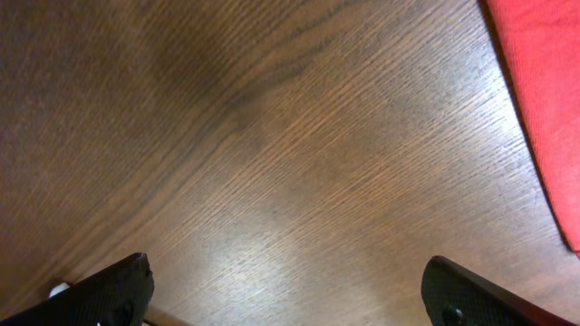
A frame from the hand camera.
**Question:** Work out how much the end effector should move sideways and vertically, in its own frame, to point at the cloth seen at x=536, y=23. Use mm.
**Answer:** The gripper should go 106 millimeters to the right and 73 millimeters up.

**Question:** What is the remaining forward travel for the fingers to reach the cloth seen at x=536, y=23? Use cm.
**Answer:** Something like 6.7 centimeters.

